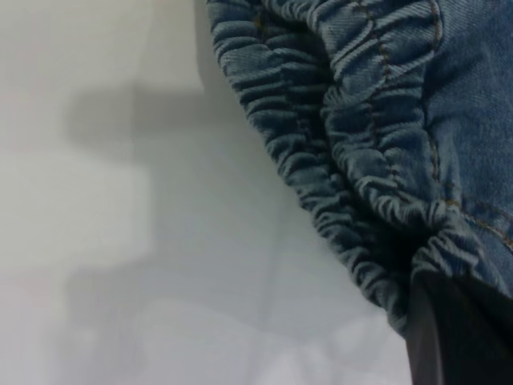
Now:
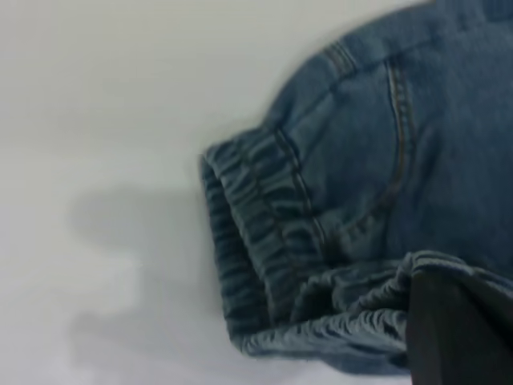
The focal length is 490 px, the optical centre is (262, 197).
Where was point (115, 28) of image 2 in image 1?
out of view
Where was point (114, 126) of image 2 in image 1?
out of view
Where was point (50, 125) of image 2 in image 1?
out of view
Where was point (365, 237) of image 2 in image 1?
out of view
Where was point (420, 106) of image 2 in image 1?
out of view
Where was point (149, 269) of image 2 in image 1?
out of view
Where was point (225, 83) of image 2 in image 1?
out of view
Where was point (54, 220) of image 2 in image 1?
out of view
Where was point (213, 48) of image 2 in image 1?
out of view
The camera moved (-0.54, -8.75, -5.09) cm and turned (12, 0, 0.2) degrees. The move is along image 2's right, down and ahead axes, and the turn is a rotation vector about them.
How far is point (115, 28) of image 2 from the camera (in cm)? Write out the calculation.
In image 1: out of view, so can't triangulate
Estimated depth ≈ 27.1 cm
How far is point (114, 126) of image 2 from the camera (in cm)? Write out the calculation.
In image 1: out of view, so can't triangulate
Estimated depth ≈ 26.6 cm
